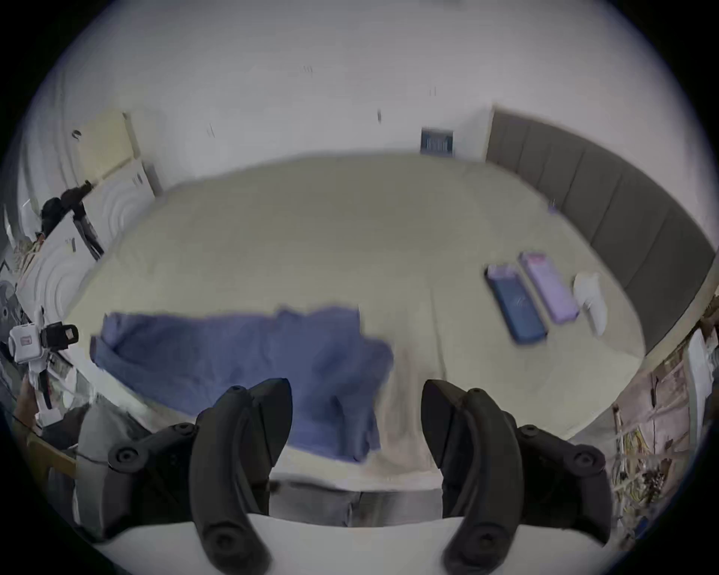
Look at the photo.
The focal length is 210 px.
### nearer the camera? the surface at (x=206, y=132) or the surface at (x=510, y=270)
the surface at (x=510, y=270)

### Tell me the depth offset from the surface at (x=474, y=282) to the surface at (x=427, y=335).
-5.5 centimetres

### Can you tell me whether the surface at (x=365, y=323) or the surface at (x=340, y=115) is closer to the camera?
the surface at (x=365, y=323)

